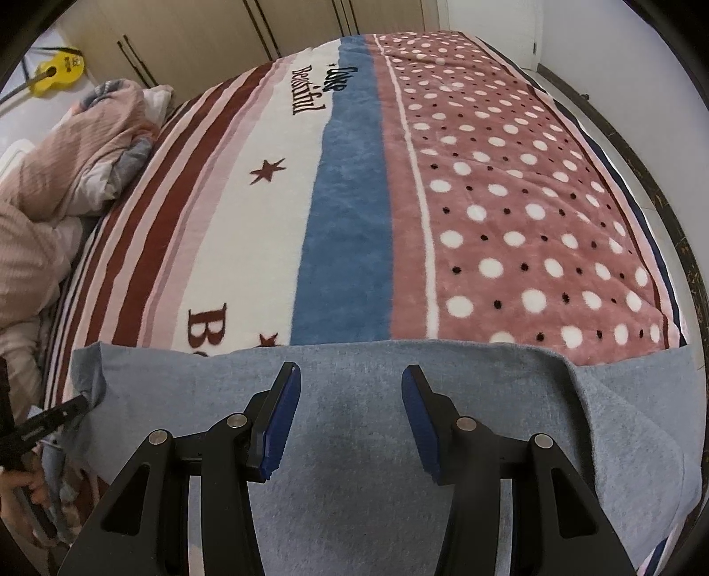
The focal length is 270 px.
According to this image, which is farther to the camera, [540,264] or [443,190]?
[443,190]

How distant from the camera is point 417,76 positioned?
13.62 inches

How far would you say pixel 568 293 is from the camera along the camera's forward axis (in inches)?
6.49

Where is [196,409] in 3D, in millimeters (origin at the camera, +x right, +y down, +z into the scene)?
(-129, 92, 194)

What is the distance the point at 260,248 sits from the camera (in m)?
0.256

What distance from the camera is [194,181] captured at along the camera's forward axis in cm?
35.6

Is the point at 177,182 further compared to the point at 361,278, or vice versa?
the point at 177,182

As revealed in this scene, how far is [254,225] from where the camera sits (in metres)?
0.272

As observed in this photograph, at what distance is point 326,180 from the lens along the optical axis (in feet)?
0.888

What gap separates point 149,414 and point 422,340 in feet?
0.863

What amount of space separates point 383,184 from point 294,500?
281 millimetres

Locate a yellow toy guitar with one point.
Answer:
(56, 73)

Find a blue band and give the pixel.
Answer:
[350, 248]

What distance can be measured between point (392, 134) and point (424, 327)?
0.241 m

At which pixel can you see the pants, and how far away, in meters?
(355,510), 0.136 meters

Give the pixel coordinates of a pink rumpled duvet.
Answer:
(53, 191)

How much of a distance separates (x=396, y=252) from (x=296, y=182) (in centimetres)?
15.0

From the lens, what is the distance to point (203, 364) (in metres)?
0.211

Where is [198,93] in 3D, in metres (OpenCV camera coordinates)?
(-0.545, -0.757, 0.663)

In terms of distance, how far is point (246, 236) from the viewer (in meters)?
0.268

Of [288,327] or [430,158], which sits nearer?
[288,327]
